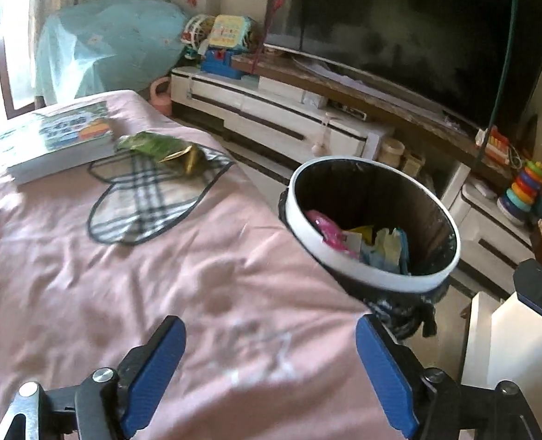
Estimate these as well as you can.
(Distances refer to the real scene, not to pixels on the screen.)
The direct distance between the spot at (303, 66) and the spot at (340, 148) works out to 44.2 centimetres.
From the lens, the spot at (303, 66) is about 115.7 centimetres away.
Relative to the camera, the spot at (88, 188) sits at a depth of 27.8 centimetres.
